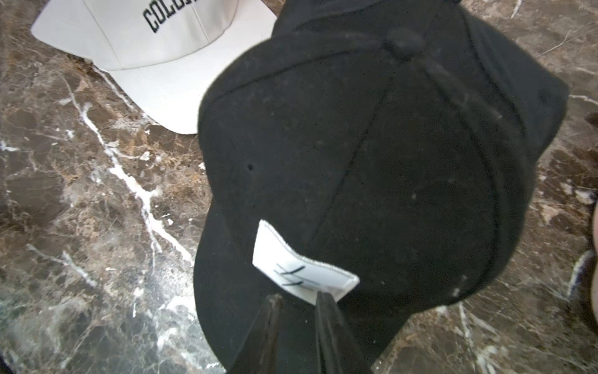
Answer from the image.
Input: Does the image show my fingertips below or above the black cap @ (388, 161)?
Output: below
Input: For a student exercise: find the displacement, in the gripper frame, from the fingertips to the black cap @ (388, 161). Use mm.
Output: 35 right; 59 up; 16 forward
